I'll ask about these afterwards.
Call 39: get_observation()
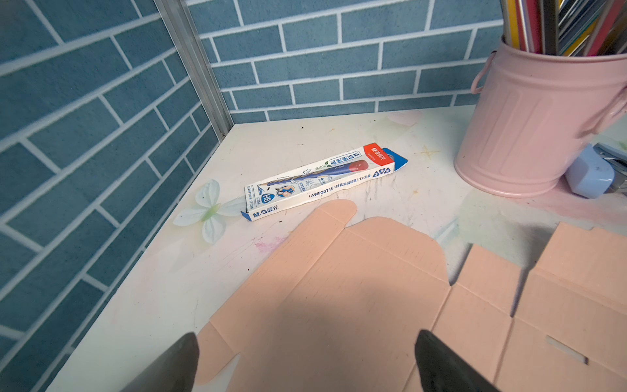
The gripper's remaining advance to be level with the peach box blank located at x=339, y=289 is 85mm.
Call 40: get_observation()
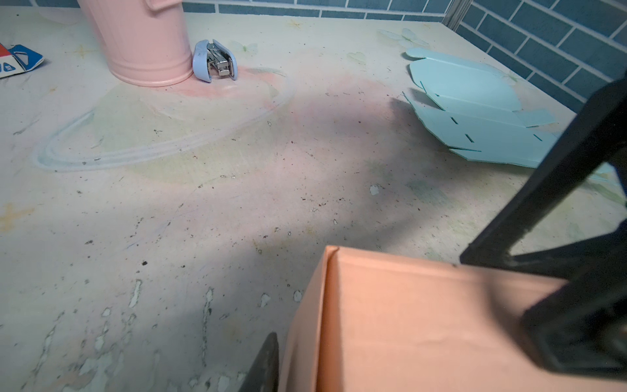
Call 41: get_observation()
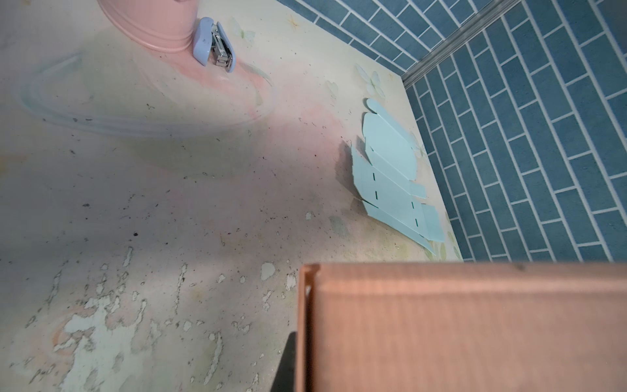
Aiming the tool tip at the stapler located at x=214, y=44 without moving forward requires 114mm left and 144mm up.
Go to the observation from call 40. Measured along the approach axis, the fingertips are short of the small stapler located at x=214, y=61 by 258mm.
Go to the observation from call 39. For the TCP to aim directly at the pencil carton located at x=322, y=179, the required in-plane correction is 25mm right and 1mm up.
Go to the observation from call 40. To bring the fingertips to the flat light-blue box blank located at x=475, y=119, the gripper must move 275mm right, 58mm up and 310mm forward.
